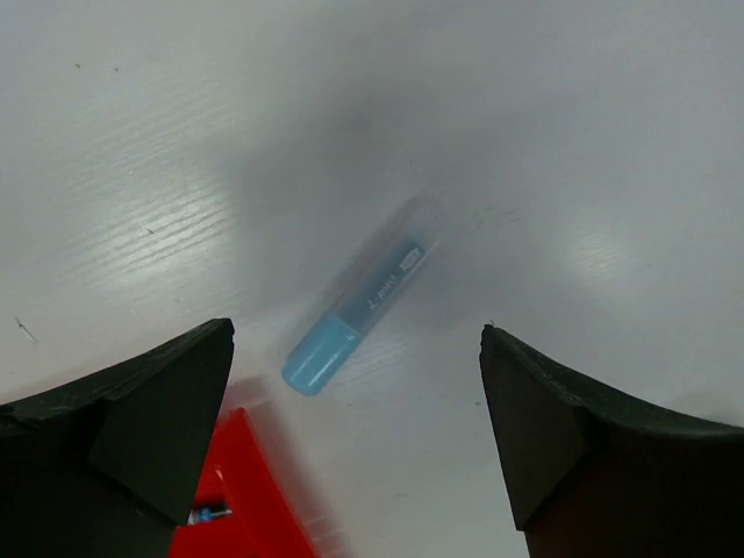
Right now, the light-blue stick at (x=363, y=300) is 8.6cm from the gripper tips.
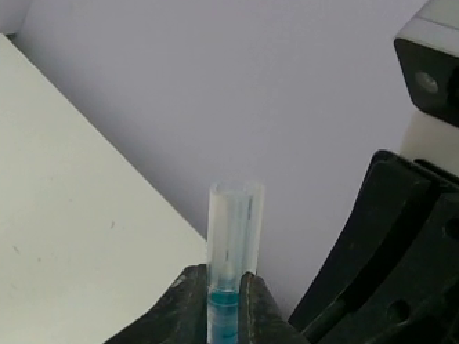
Right now, the pen at (x=228, y=234) is 1.7cm from the gripper tips.
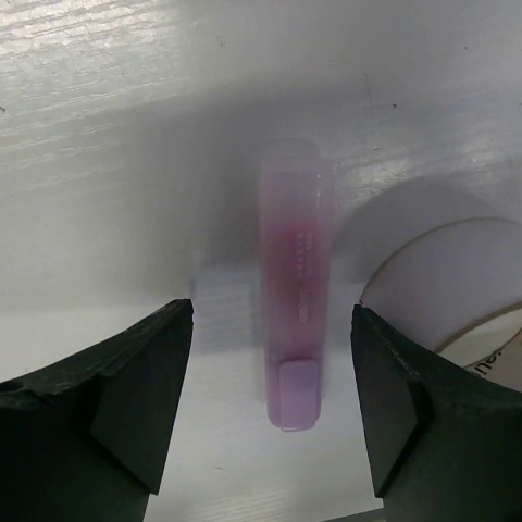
Right now, the lilac stubby stick at (x=295, y=305) is 1.0cm from the gripper tips.
